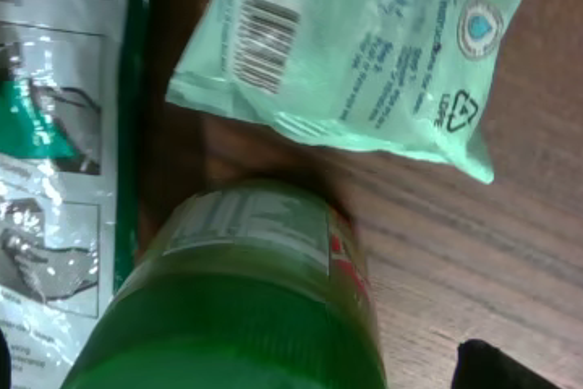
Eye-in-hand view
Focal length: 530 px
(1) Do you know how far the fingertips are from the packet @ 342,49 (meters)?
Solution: 0.068
